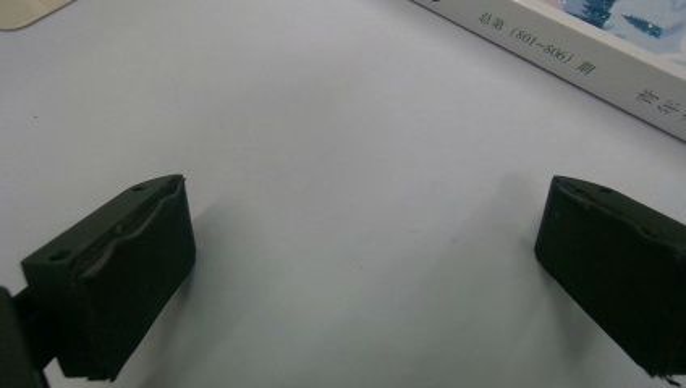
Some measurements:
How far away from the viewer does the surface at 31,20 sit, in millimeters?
126
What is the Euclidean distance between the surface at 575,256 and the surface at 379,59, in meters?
0.085
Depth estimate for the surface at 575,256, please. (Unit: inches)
2.9
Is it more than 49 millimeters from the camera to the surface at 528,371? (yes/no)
yes
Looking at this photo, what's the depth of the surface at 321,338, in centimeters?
8.6
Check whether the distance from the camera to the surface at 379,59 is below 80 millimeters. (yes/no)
no
